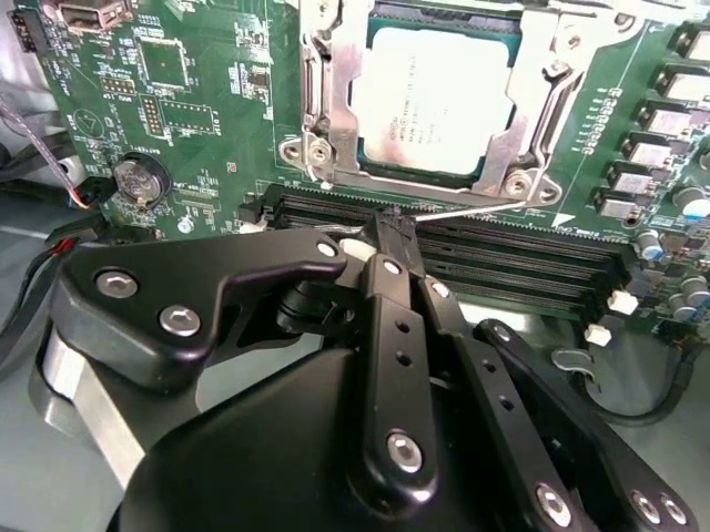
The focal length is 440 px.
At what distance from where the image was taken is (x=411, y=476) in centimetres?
6.1

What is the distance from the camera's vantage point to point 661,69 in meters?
0.122

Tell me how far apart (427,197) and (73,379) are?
126 millimetres

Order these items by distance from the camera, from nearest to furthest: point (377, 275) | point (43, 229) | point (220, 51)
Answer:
1. point (377, 275)
2. point (220, 51)
3. point (43, 229)

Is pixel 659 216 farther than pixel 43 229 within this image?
No

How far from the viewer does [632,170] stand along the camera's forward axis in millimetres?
138

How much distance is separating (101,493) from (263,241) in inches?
3.98

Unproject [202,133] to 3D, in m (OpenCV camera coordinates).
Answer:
(-0.058, -0.050, 0.167)

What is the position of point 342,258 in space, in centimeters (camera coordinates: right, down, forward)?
(-0.3, -0.1, 11.3)

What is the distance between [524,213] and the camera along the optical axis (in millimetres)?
163

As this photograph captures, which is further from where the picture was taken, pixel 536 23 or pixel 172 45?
pixel 172 45

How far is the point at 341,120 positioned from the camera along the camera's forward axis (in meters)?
0.145

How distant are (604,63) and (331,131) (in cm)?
8.4

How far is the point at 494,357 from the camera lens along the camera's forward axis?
0.100 metres

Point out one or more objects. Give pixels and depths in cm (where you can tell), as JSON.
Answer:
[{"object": "coin battery", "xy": [143, 176], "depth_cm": 17.9}, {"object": "thin wire locking lever", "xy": [472, 212]}, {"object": "cpu cover", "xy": [331, 104], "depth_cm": 14.2}]

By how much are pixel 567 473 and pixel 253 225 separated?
13.1 cm

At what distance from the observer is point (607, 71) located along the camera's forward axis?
12.5 centimetres

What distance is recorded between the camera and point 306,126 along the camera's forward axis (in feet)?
0.495
